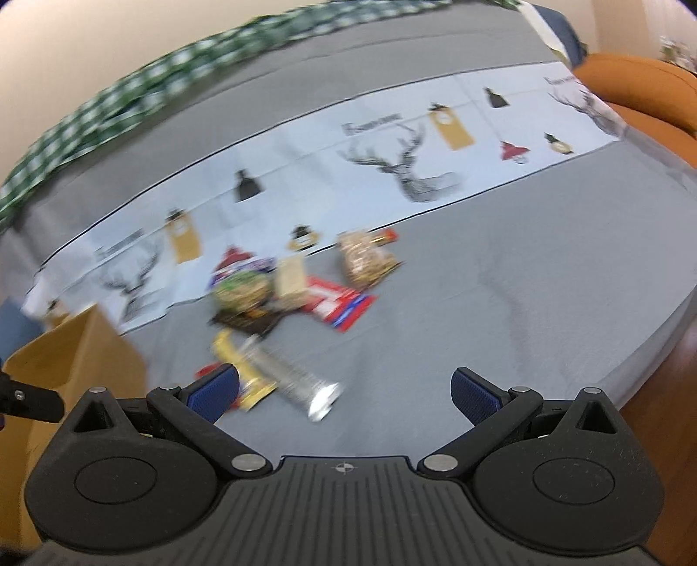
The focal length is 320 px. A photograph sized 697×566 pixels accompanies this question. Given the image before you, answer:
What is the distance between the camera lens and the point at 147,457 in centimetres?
5.1

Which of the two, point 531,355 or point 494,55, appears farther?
point 494,55

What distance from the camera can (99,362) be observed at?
0.31m

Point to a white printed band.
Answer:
(304, 144)

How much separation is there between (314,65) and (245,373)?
623 mm

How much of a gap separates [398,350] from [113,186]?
0.66m

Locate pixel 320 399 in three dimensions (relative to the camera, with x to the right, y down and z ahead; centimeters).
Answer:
(-2.4, 10.6, 30.9)

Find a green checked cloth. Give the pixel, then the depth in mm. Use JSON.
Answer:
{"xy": [130, 87], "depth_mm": 483}

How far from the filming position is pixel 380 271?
0.43 m

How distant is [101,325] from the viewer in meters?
0.34

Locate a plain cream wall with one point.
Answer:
(87, 35)

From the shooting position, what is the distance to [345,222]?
56.6 cm

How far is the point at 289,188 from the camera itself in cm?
61.0

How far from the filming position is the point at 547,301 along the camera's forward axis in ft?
1.07

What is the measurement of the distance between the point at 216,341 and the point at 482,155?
598 millimetres

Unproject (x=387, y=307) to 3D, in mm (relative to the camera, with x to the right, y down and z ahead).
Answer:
(51, 19, 394)

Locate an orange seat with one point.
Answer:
(644, 87)

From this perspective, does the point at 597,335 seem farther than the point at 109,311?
No

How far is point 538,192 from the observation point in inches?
19.57

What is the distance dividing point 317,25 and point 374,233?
51.0 centimetres

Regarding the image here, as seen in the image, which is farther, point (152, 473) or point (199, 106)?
point (199, 106)
